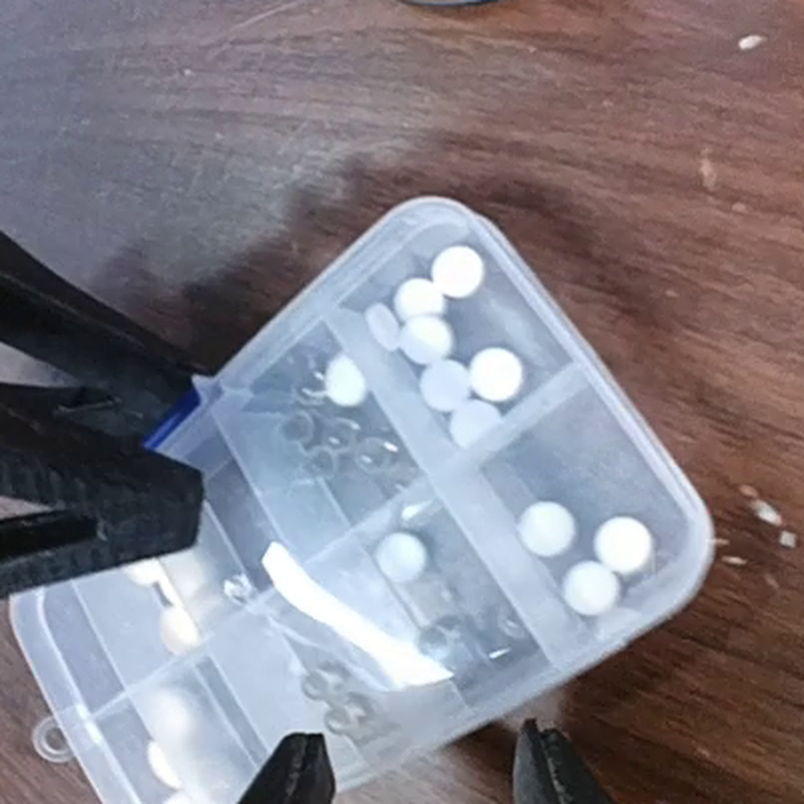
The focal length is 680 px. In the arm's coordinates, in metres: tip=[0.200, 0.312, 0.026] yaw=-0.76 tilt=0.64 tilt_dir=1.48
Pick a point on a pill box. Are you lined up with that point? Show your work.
Pill box: at (305, 618)
Where the gripper would land if lowered vertically: (428, 756)
Offset right in the picture: about -0.024 m
Offset up in the picture: about 0.019 m
Picture right, in the arm's axes = (cos(yaw), sin(yaw)) = (cos(-0.76), sin(-0.76)) = (0.725, -0.689)
Picture up, in the arm's axes = (-sin(yaw), cos(yaw)) = (0.689, 0.725)
Move = offset right * picture right + offset up * picture up = -0.024 * (0.725, -0.689) + 0.019 * (0.689, 0.725) = (-0.004, 0.030) m
Goal = tip + move = (0.200, 0.312) + (-0.004, 0.030) = (0.196, 0.342) m
Distance to move = sqrt((-0.004)^2 + 0.030^2) = 0.030 m
Lined up (within 0.02 m)? 0.030 >= 0.02, so no
